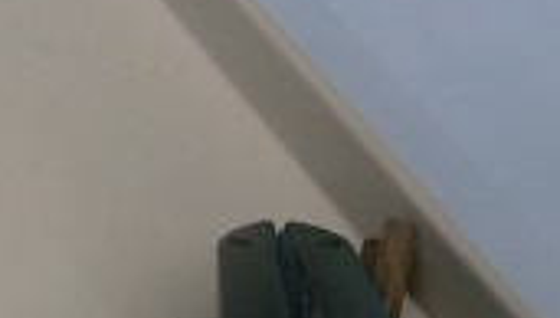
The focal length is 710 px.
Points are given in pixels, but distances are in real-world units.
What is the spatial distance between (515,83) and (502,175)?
0.020m

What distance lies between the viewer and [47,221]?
0.386ft

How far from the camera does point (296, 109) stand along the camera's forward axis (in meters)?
0.124

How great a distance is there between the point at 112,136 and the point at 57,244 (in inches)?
0.87

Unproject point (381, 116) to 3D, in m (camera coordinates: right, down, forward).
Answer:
(0.018, -0.008, 0.135)

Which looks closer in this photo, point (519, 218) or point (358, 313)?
point (358, 313)

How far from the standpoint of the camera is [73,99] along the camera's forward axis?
12.9 centimetres

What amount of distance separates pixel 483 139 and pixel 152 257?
0.208 feet

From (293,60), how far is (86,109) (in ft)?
0.125

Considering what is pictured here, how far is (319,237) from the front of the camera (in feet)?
0.363

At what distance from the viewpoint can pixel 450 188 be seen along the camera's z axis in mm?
129

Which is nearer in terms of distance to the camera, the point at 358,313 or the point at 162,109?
the point at 358,313

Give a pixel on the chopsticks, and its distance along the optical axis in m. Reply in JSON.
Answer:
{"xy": [394, 260], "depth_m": 0.112}

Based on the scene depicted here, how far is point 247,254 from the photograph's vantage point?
91 millimetres

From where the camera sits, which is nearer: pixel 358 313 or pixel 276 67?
pixel 358 313

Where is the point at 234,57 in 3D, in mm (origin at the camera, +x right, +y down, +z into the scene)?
(-9, -18, 131)

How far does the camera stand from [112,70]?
13.2 centimetres

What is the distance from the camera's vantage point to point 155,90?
13.1 cm
